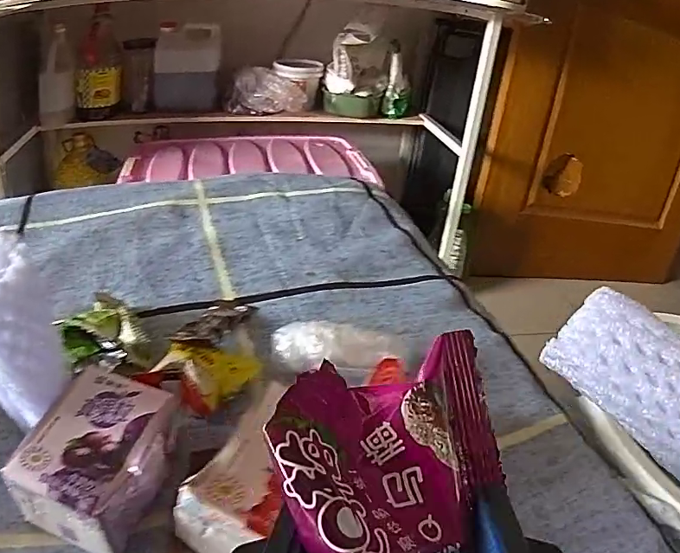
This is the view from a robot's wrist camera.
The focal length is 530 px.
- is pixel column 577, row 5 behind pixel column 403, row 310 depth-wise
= Yep.
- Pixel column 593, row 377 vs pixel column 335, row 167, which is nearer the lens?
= pixel column 593, row 377
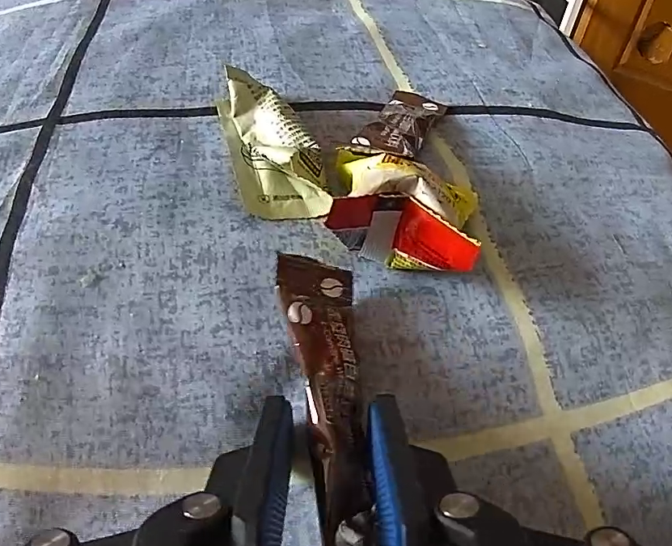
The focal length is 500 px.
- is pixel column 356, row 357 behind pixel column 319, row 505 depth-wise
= Yep.
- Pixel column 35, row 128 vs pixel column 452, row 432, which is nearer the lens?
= pixel column 452, row 432
